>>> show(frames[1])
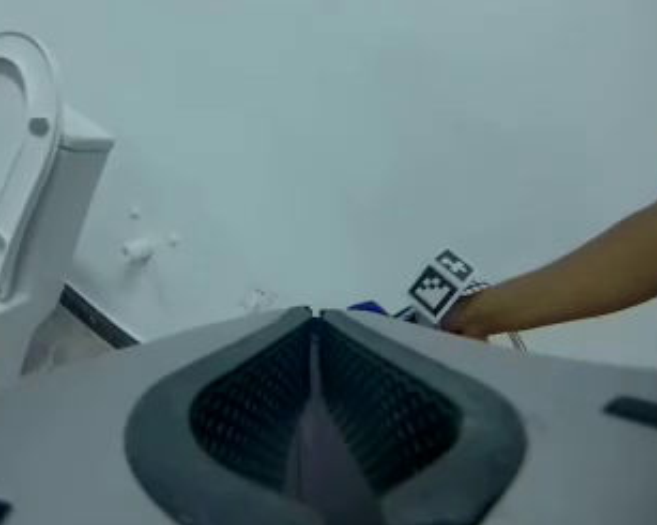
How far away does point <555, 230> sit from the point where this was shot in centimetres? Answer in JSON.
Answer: {"answer_cm": 80.1}
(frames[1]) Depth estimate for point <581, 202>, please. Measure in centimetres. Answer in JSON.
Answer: {"answer_cm": 77.3}
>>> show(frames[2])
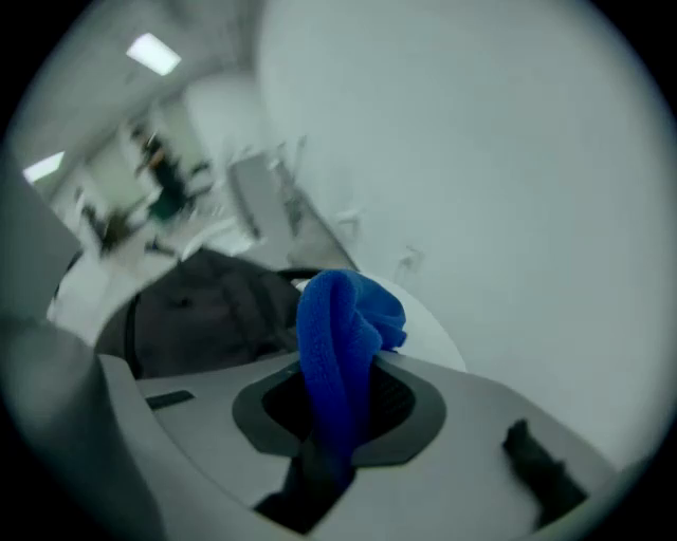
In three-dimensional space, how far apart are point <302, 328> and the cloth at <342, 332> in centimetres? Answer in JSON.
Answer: {"answer_cm": 2.2}
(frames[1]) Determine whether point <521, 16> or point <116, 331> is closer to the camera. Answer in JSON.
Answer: {"answer": "point <521, 16>"}
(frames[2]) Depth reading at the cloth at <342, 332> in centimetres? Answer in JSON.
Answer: {"answer_cm": 8.8}
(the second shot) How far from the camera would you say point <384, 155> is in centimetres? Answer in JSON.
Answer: {"answer_cm": 37.0}
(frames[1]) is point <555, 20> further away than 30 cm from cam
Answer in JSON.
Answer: {"answer": true}
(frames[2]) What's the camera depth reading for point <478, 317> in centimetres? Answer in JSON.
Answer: {"answer_cm": 29.2}
